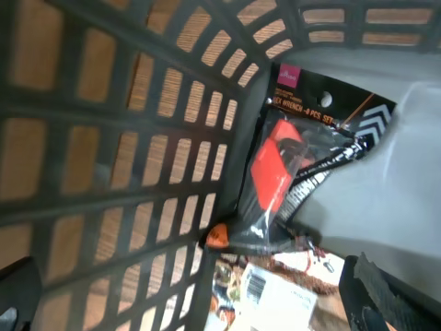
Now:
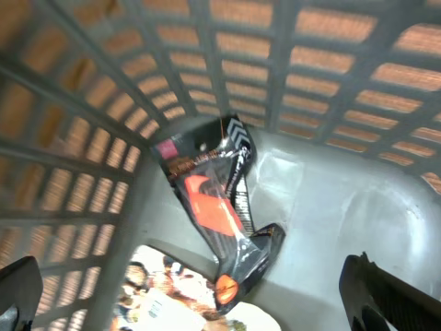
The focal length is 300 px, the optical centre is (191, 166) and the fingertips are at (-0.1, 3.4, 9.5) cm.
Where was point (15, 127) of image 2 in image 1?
[101, 88]
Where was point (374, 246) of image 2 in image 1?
out of view
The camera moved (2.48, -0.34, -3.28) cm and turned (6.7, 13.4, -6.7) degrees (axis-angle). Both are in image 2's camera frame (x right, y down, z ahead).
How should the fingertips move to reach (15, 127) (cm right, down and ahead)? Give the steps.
Same point in image 1: (101, 88)
Lens distortion: small
Corrected for the turn = (101, 88) rotated by (-6.7, -13.4, 6.7) degrees = (30, 104)
Disparity in y = 104 - 127 = -23 px
Pixels from centre = 104 - 166 = -62 px
Depth = (focal length · move down - pixels from centre · move ahead) / disparity = (300 · (-0.34) - (-62) · (-3.28)) / (-23) = (-102 - 203.36) / (-23) = -305.36 / (-23) = 13.3 cm
Right of the camera = (x - centre x) · depth / focal length = (15 - 191) · 13.3 / 300 = -7.8 cm
Down from the camera = (y - centre y) · depth / focal length = (127 - 166) · 13.3 / 300 = -1.7 cm
Offset = (right, down, depth) - fingertips = (-7.8, -1.7, 13.3) - (-0.1, 3.4, 9.5) = (-7.7, -5.1, 3.8) cm
Between the fingers? no
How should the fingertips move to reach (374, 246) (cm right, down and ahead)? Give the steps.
Same point in image 1: out of view, so can't triangulate
Depth by eye ≈ 21.4 cm
Right of the camera ≈ 13.2 cm
Down from the camera ≈ 5.8 cm
Offset = (right, down, depth) - fingertips = (13.2, 5.8, 21.4) - (-0.1, 3.4, 9.5) = (13.3, 2.4, 11.9) cm
Between the fingers? no
